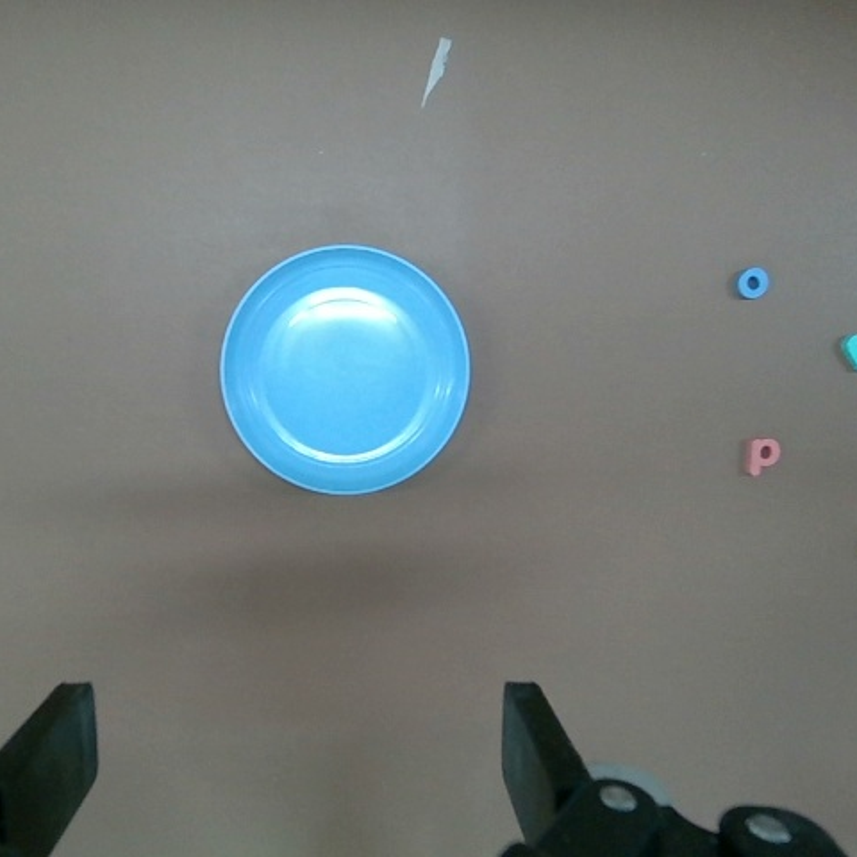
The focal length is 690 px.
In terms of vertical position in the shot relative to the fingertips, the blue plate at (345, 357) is further up.
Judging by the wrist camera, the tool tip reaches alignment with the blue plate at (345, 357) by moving up.
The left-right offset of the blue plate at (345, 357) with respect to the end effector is 10 millimeters right.
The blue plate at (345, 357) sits 566 millimeters from the camera.
